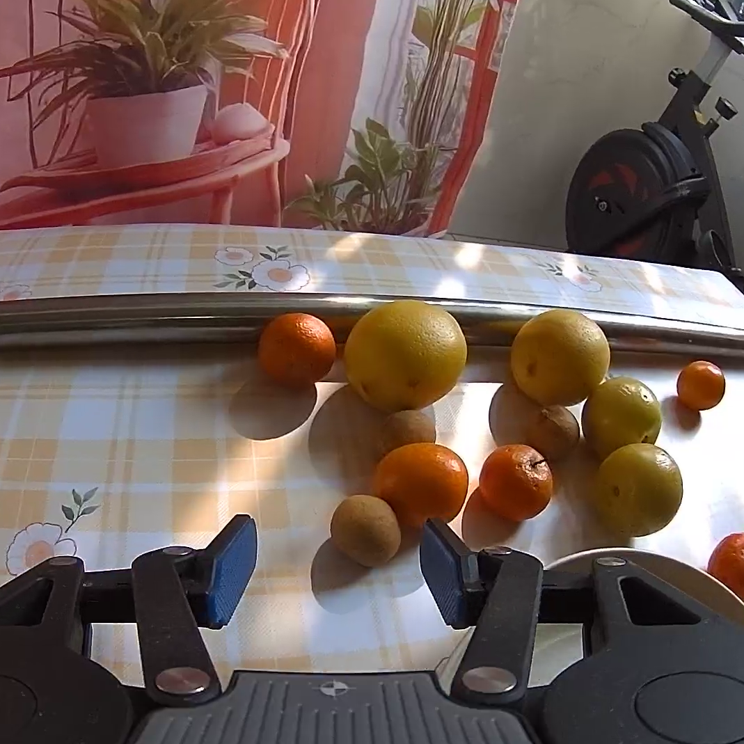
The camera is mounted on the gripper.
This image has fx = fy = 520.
(1) What would you say the width of the small brown fruit located at <362, 525> is?
Solution: 2.9 cm
